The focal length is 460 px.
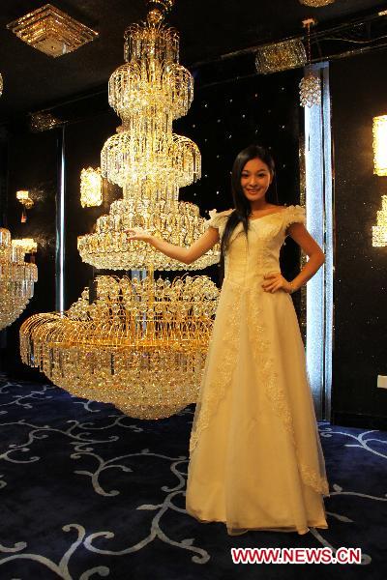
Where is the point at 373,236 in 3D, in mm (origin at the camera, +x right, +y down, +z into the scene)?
(1353, -403, 3467)

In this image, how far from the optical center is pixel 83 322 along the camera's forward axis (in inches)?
108

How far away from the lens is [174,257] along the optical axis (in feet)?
7.23

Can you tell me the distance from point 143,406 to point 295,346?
4.53ft

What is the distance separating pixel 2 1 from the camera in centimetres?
329

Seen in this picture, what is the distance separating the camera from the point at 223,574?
1.58m

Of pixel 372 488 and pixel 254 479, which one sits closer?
pixel 254 479

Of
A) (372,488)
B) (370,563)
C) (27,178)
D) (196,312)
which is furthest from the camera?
(27,178)

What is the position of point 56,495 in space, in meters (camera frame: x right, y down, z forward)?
(-0.65, 0.98, 2.20)

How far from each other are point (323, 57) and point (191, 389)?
281 centimetres

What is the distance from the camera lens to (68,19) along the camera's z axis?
345 cm

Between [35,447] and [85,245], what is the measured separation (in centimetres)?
130

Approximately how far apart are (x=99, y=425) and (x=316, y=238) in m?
2.23

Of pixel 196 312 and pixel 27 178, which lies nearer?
pixel 196 312

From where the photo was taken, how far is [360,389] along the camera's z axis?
11.5 feet

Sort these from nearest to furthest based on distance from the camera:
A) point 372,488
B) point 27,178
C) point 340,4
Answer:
point 372,488
point 340,4
point 27,178

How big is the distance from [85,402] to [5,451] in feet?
4.24

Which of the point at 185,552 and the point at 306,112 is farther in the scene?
the point at 306,112

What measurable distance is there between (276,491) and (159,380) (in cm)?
100

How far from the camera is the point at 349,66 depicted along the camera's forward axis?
3.61 m

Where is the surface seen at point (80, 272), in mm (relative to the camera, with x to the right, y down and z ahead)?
(-1188, -189, 4871)

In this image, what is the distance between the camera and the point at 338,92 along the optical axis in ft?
12.0

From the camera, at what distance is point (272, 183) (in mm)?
2053
